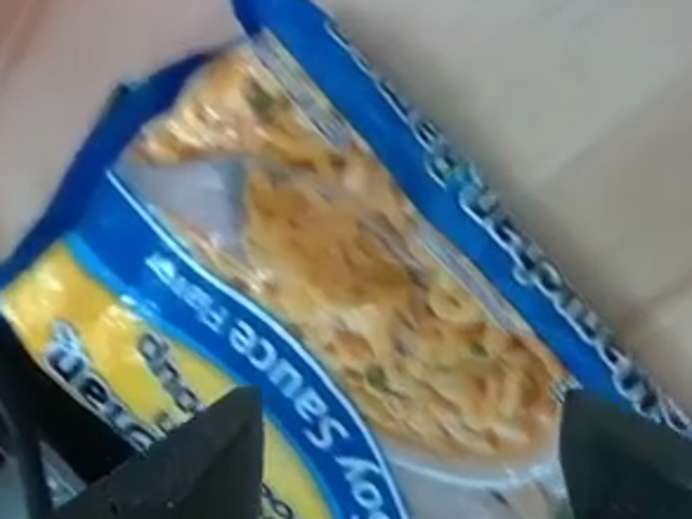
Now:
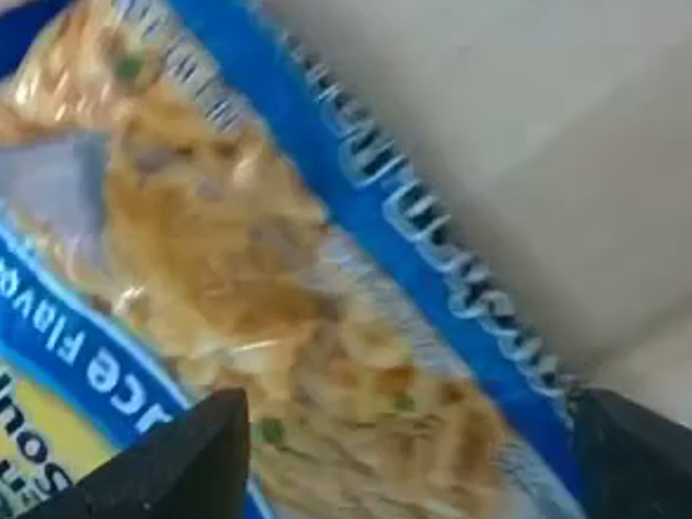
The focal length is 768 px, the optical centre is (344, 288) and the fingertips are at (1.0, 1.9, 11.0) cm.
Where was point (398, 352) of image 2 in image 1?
[473, 311]
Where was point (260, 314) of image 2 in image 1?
[366, 287]
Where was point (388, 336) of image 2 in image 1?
[465, 299]
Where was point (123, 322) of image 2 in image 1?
[258, 297]
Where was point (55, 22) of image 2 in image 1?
[204, 69]
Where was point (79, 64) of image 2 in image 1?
[223, 101]
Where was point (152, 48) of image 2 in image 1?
[280, 88]
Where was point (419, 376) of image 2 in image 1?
[489, 329]
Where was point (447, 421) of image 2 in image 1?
[512, 363]
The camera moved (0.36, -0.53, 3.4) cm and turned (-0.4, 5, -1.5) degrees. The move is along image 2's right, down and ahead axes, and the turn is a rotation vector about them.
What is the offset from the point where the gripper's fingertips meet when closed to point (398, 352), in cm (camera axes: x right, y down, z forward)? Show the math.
Same point in image 1: (473, 311)
Lens distortion: small
Corrected for the turn = (473, 311) rotated by (0.4, -5, 1.5) degrees = (404, 308)
Shift in y = 308 − 352 = -44 px
Pixels from centre = 308 − 288 = 20 px
Depth = (focal length × move down − pixels from centre × move ahead) / shift = (768 × (-0.53) − 20 × 3.4) / (-44) = (-407.04 − 68) / (-44) = -475.04 / (-44) = 10.8 cm
Right of the camera = (x − centre x) × depth / focal length = (398 − 344) × 10.8 / 768 = 0.8 cm
Down from the camera = (y − centre y) × depth / focal length = (352 − 288) × 10.8 / 768 = 0.9 cm
From the fingertips = (right, down, depth) − fingertips = (0.8, 0.9, 10.8) − (1.0, 1.9, 11.0) = (-0.2, -1.0, -0.2) cm
Between the fingers? yes
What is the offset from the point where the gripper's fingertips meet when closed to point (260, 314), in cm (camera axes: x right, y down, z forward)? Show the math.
Same point in image 1: (366, 287)
Lens distortion: small
Corrected for the turn = (366, 287) rotated by (0.4, -5, 1.5) degrees = (299, 281)
Shift in x = 299 − 260 = 39 px
Pixels from centre = 299 − 344 = -45 px
Depth = (focal length × move right − pixels from centre × move ahead) / shift = (768 × 0.36 − (-45) × 3.4) / 39 = (276.48 − (-153)) / 39 = 429.48 / 39 = 11.0 cm
Right of the camera = (x − centre x) × depth / focal length = (260 − 344) × 11.0 / 768 = -1.2 cm
Down from the camera = (y − centre y) × depth / focal length = (314 − 288) × 11.0 / 768 = 0.4 cm
From the fingertips = (right, down, depth) − fingertips = (-1.2, 0.4, 11.0) − (1.0, 1.9, 11.0) = (-2.2, -1.5, 0.0) cm
Between the fingers? maybe
